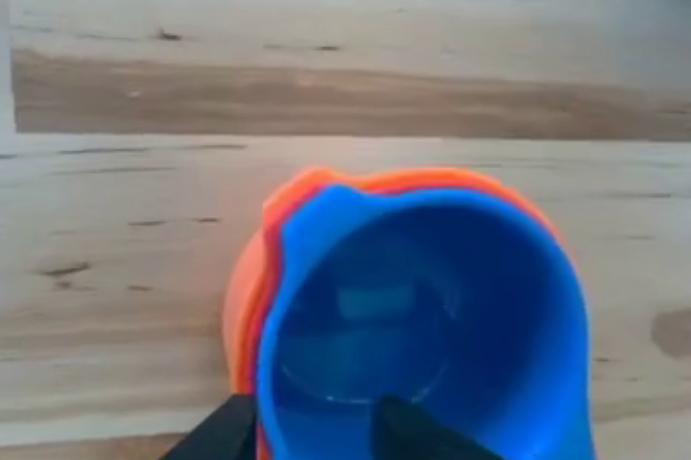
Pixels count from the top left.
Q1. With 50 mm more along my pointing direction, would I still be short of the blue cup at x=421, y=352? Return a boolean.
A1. true

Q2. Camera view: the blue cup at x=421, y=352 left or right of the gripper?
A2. The answer is right.

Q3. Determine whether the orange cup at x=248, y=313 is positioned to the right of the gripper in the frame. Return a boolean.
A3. false

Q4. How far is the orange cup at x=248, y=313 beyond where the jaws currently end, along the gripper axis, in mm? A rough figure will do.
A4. 22 mm or so.

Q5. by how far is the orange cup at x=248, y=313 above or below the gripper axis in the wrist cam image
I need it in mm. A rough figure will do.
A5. About 13 mm up.

